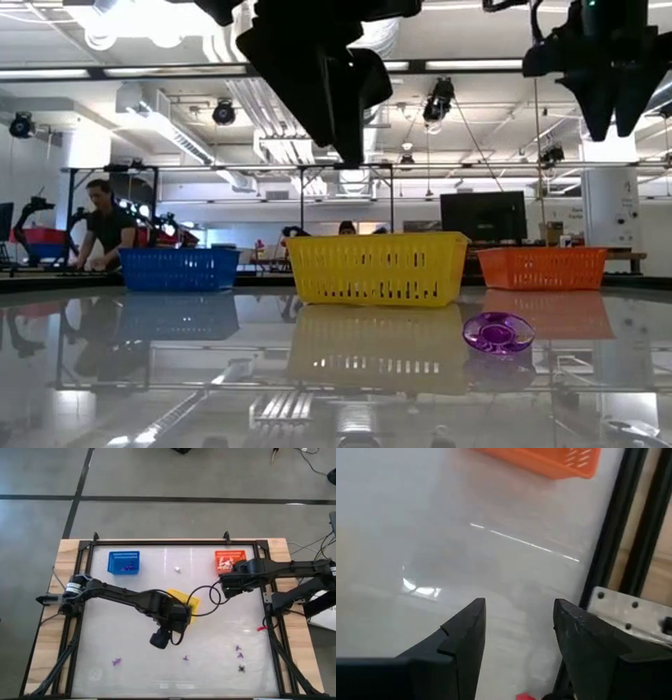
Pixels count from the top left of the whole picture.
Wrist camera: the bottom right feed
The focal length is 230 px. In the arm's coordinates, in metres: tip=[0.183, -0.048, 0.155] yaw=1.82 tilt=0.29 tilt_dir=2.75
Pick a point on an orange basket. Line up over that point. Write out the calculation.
Orange basket: pixel (540, 458)
Spot straight below the gripper: (488, 571)
Gap right in the picture ~ 0.044 m
Gap up in the picture ~ 0.113 m
Picture right, in the arm's axes = (cos(yaw), sin(yaw)) = (cos(1.82), sin(1.82)) = (-0.247, 0.969)
Picture up, in the arm's axes = (-sin(yaw), cos(yaw)) = (-0.969, -0.247)
Move = gap right * picture right + gap up * picture up = 0.044 * (-0.247, 0.969) + 0.113 * (-0.969, -0.247) = (-0.120, 0.015) m
Goal = tip + move = (0.183, -0.048) + (-0.120, 0.015) = (0.063, -0.033) m
Distance to move = sqrt((-0.120)**2 + 0.015**2) = 0.121 m
Already lined up (within 0.02 m)? 0.121 >= 0.02, so no
